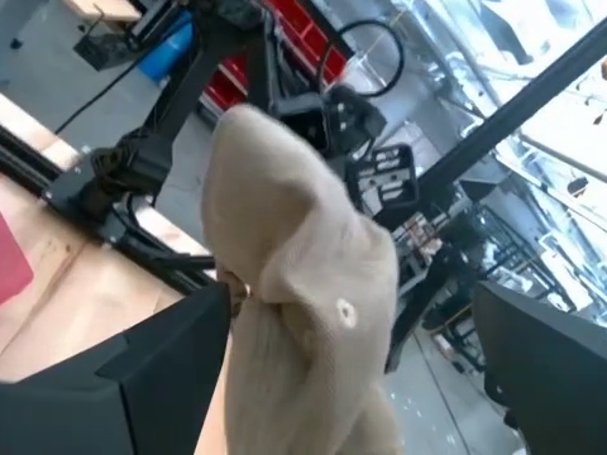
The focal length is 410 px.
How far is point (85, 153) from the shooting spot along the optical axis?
0.765 metres

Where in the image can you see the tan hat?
(304, 291)

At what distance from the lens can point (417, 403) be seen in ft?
11.961

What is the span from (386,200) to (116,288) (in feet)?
1.457

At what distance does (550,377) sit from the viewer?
0.075m

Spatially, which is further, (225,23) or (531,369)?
(225,23)

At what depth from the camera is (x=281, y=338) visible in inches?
4.73

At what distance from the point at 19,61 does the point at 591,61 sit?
9.699 feet

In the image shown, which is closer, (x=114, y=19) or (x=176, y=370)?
(x=176, y=370)

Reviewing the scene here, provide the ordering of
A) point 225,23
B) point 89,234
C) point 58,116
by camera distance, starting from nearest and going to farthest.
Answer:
point 225,23 → point 89,234 → point 58,116

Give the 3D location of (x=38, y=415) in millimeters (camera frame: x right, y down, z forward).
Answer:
(-28, 20, 44)

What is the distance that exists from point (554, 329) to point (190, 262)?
679mm

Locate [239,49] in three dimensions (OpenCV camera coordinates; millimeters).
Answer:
(-88, -246, 570)

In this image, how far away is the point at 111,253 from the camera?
662 mm

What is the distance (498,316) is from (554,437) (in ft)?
0.086

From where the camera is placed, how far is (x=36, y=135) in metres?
0.708

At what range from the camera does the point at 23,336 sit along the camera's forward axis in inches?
18.14

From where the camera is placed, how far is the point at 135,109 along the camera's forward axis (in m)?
3.408
